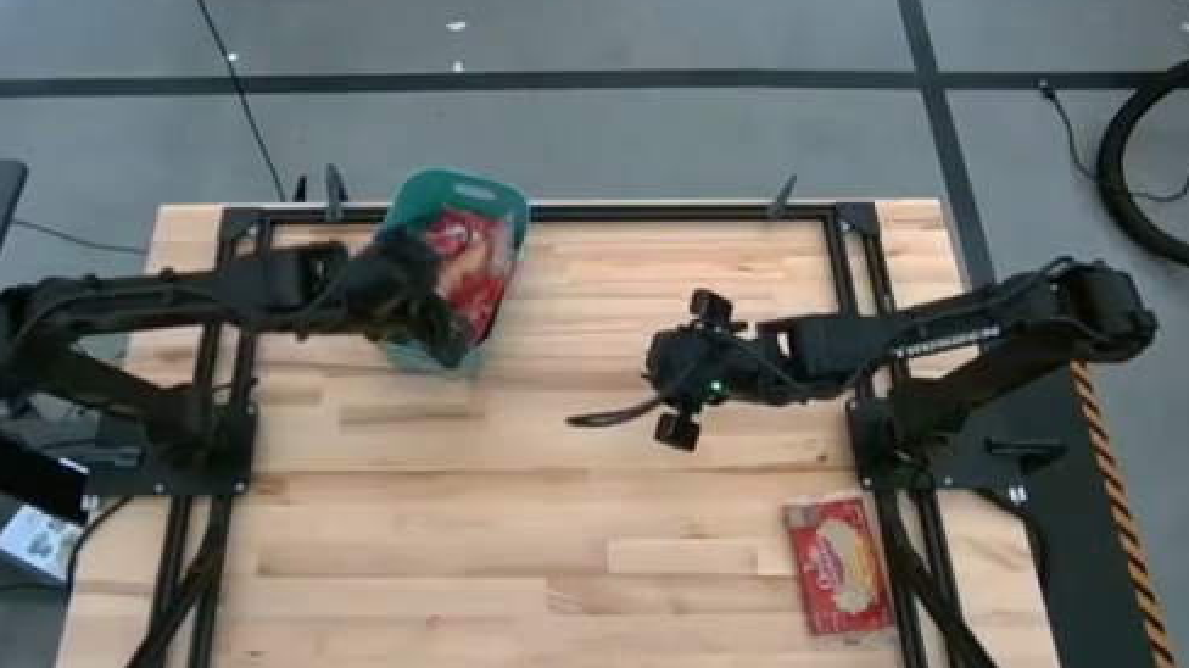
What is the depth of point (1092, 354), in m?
0.680
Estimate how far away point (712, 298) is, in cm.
88.5
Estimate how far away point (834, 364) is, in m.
0.729
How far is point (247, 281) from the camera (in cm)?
69.7
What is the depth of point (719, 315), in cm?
89.3
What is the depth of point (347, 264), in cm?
72.8
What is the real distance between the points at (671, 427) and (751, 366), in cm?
14.0
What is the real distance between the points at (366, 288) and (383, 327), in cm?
8.5
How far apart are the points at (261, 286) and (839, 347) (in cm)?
53.6
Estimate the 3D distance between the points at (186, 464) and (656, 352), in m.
0.583
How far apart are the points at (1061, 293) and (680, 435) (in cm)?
39.1
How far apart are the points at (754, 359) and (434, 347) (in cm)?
32.7
